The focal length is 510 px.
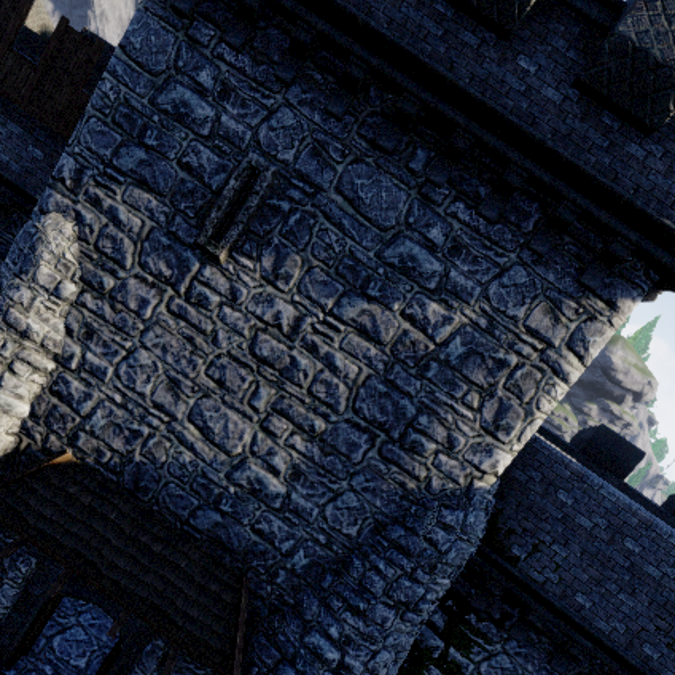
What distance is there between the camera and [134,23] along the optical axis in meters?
8.75

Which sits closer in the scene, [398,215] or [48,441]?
[398,215]

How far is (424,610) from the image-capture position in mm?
9353

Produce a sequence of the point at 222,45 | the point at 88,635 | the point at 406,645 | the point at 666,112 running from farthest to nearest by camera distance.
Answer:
the point at 88,635 → the point at 406,645 → the point at 222,45 → the point at 666,112

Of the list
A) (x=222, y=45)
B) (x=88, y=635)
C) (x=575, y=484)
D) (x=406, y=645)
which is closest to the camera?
(x=222, y=45)

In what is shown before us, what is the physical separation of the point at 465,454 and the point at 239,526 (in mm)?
4463

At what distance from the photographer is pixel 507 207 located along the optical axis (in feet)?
28.2

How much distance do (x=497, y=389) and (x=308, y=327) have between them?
137 inches

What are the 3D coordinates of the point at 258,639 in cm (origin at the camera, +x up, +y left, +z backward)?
(-586, 154, -955)

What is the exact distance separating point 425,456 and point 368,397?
1.48 m

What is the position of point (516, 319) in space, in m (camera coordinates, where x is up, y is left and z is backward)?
(0.29, -3.01, -8.77)

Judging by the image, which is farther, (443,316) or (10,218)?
(10,218)

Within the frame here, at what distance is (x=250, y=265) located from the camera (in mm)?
8994

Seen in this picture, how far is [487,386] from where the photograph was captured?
8.93 meters

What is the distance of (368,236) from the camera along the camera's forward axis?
880cm

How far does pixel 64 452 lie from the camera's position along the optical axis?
9.46m

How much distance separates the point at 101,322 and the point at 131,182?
102 inches

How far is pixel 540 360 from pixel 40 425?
938 centimetres

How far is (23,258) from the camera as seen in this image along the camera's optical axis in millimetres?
9082

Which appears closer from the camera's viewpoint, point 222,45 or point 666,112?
point 666,112

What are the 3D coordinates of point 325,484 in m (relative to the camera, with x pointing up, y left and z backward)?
(-2.75, 0.24, -9.35)

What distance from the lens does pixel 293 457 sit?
30.6 feet

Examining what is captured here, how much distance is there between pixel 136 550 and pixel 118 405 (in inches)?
108
